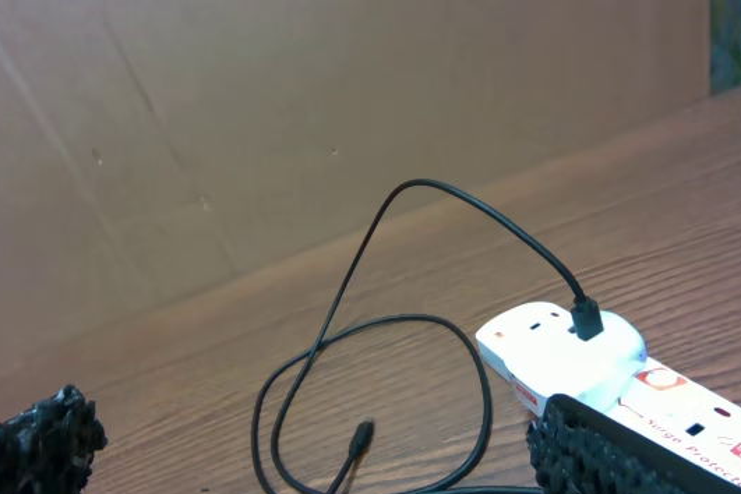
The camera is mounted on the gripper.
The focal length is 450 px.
Estimate the distance between the fingertips and the white power strip. (Unit: centimetres)
Around 22.2 cm, I'd say.
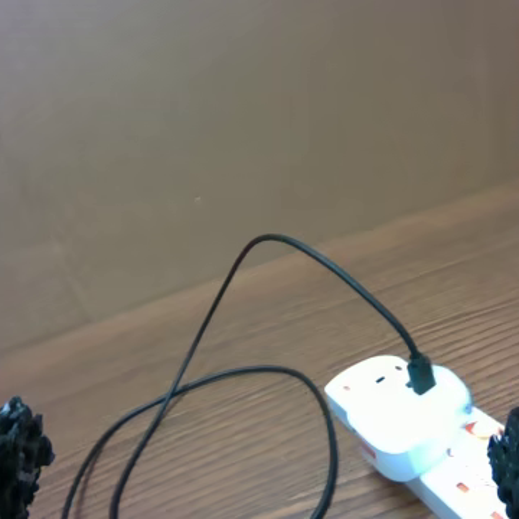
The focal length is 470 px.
Estimate the distance between the fingertips and the white power strip. (Unit: centimetres)
Around 18.6 cm, I'd say.
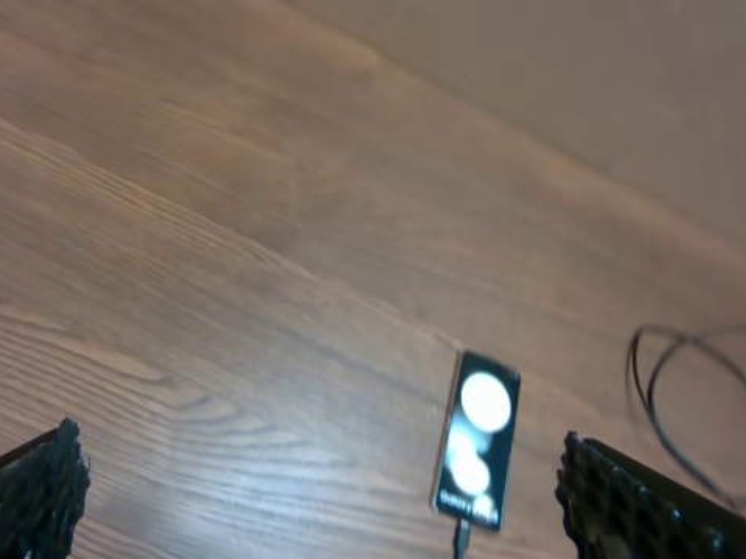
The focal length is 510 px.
Estimate the distance between the fingertips and the phone. (Unit: centimetres)
Around 44.3 cm, I'd say.
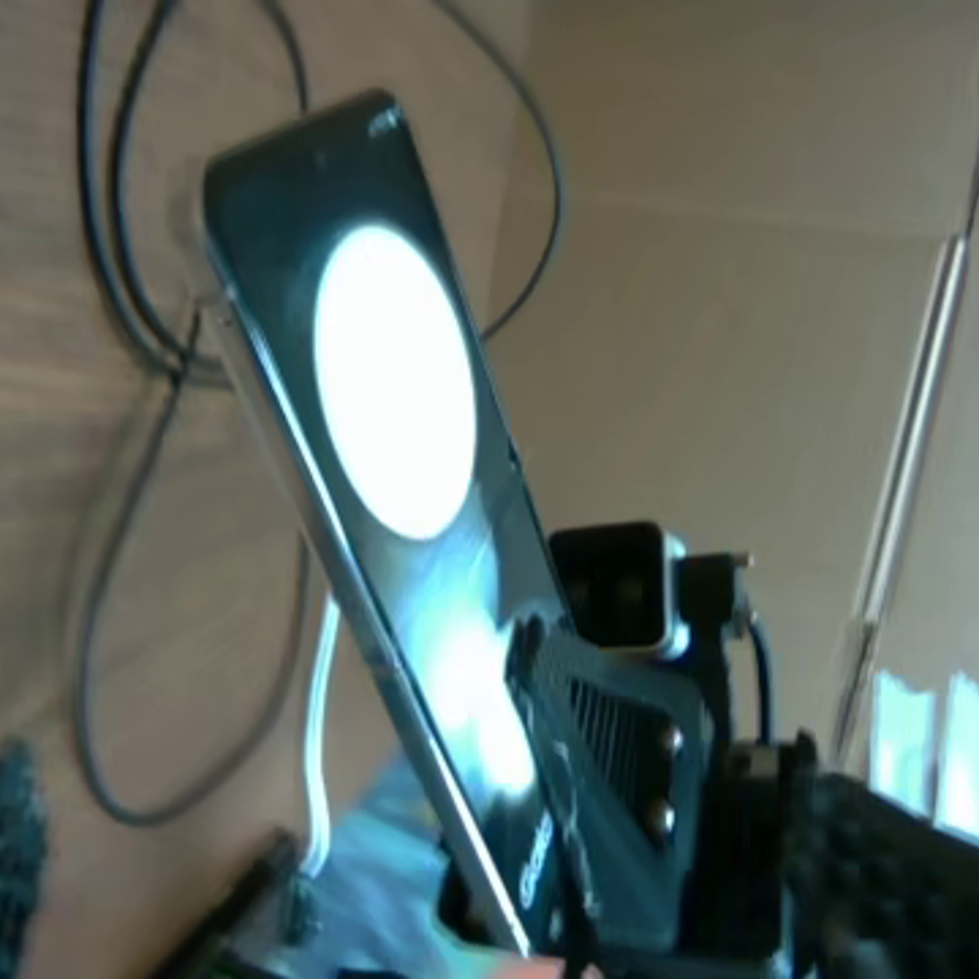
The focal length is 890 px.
Estimate the distance between the fingertips and the phone at pixel (349, 335). (Unit: centimetres)
Around 7.4 cm, I'd say.
